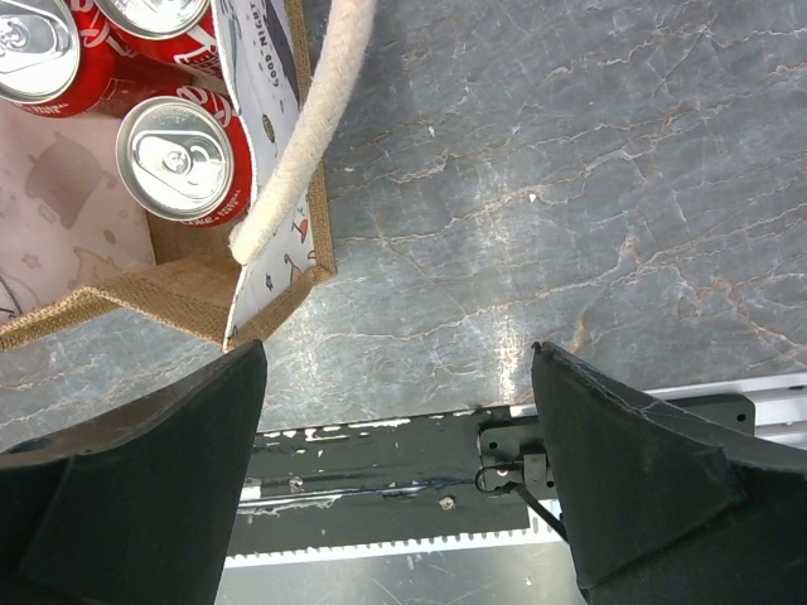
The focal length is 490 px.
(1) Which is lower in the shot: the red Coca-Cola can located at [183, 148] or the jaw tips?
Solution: In the shot, the jaw tips appear lower than the red Coca-Cola can located at [183, 148].
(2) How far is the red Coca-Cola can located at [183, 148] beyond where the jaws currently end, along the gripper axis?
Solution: Around 108 mm to go.
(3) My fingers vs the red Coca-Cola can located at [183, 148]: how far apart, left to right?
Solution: About 94 mm to the left.
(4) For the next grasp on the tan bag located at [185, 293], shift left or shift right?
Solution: It's left for the tan bag located at [185, 293].
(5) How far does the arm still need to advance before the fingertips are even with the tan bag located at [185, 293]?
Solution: Roughly 67 mm.
